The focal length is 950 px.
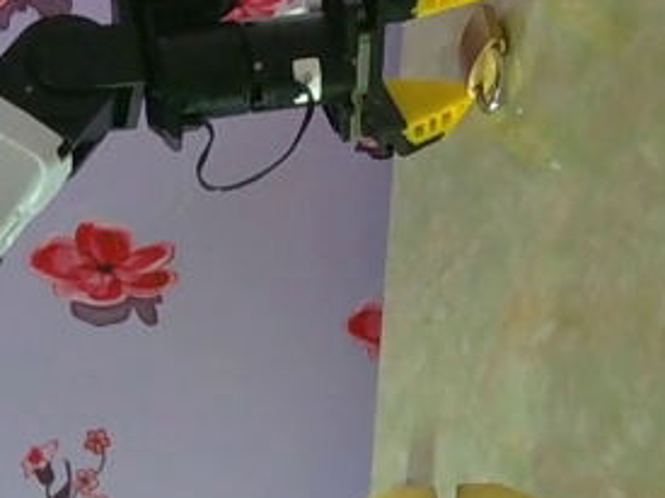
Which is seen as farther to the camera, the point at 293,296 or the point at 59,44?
the point at 293,296

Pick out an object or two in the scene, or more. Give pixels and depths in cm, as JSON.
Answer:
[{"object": "distant padlock", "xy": [487, 64], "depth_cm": 57.7}]

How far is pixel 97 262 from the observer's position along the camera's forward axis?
0.827 meters

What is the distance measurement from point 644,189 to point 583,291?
6.6cm

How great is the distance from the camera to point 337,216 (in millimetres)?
882

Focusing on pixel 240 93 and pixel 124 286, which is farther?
pixel 124 286

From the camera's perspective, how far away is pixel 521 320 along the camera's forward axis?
0.508 metres

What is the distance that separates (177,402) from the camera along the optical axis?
82.2 cm

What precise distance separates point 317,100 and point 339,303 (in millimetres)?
341

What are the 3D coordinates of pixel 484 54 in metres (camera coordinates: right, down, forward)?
(0.095, -0.122, 0.577)

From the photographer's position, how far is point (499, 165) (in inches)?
22.26

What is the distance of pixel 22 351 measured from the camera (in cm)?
80.2

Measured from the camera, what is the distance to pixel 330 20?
1.802 ft

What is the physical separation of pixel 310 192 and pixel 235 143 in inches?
3.20

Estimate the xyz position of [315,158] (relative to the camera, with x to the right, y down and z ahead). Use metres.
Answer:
(-0.015, -0.086, 0.887)

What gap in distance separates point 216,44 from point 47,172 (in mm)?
115

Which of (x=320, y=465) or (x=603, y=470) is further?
(x=320, y=465)

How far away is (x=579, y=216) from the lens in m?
0.457
